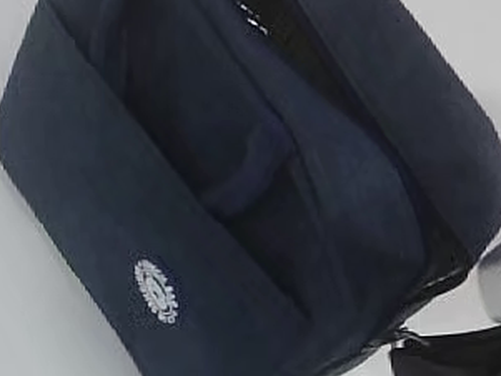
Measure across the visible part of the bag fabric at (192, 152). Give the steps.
Real size ≈ 21.6 cm
Edge pixels: (56, 245), (404, 8)
Size in pixels = √((404 − 56)² + (245 − 8)²) = 421 px
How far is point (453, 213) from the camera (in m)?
0.337
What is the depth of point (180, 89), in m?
0.330
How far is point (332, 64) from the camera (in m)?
0.345
